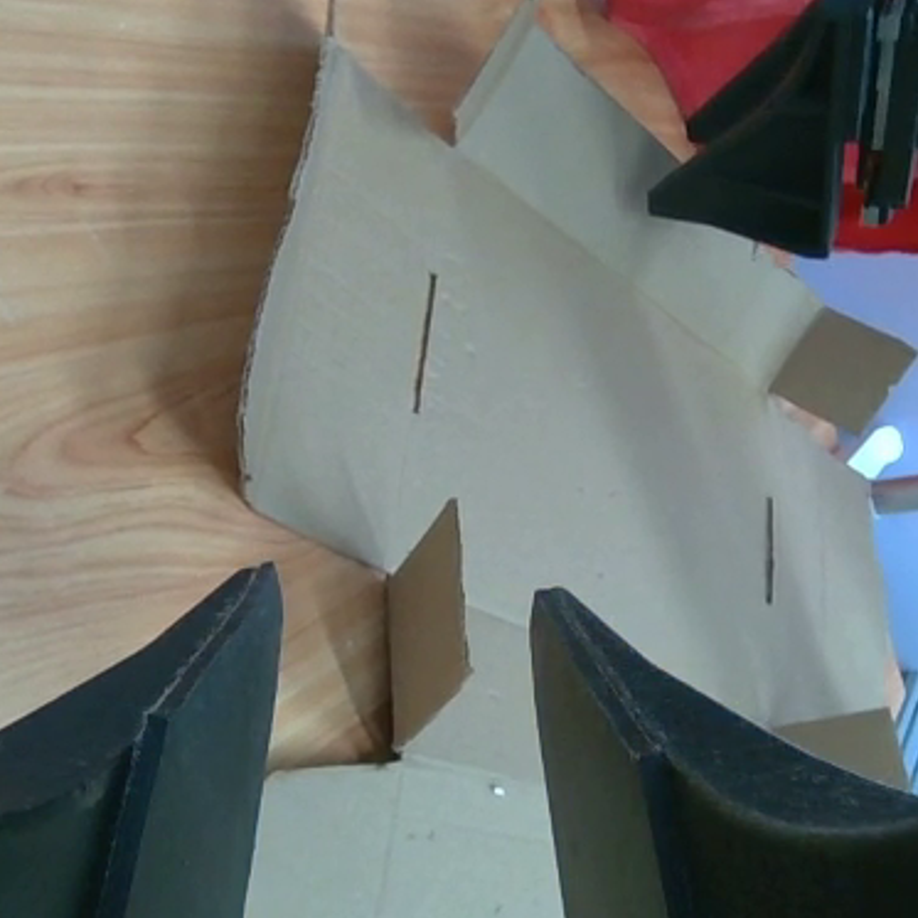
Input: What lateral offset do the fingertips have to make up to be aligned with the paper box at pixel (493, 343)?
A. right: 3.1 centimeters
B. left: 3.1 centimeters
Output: A.
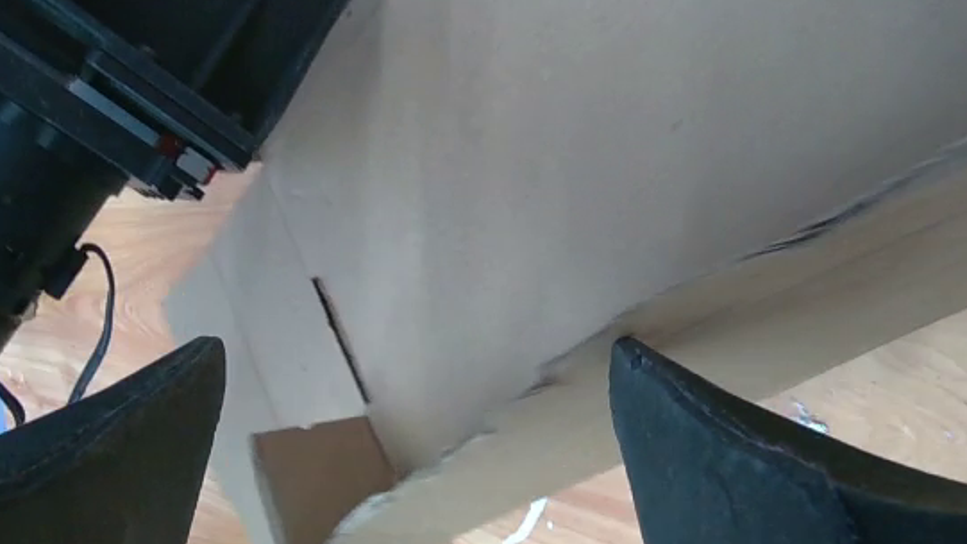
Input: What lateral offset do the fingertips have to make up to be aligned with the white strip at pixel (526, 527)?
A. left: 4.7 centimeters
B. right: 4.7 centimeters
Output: B.
